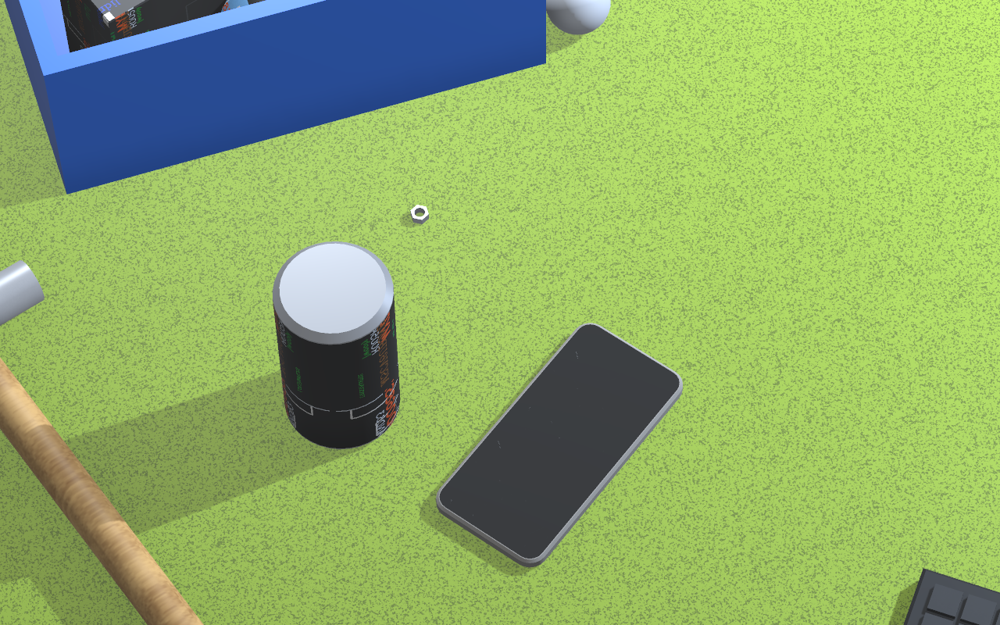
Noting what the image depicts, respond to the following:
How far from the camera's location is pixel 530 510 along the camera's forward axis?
2025 millimetres

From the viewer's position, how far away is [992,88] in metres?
2.186

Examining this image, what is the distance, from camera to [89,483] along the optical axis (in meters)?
2.019

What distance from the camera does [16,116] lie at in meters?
2.181

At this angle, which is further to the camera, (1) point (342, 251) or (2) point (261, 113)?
(2) point (261, 113)

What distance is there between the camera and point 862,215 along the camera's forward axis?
2.138 m

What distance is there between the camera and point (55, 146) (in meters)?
2.124

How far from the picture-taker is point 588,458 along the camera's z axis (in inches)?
80.41

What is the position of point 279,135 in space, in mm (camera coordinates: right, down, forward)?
(-132, -106, 2171)

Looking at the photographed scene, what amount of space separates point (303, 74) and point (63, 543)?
1.033 feet

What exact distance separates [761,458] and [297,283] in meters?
0.287

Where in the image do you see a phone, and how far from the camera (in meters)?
(559,444), 2.047 meters

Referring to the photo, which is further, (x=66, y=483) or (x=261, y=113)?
(x=261, y=113)

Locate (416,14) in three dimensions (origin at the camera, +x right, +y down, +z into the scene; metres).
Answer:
(-0.049, -0.174, 2.115)

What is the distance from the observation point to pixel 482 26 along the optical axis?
2.146m

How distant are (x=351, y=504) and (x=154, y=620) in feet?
0.446

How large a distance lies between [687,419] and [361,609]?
0.719 feet

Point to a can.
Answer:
[337,344]
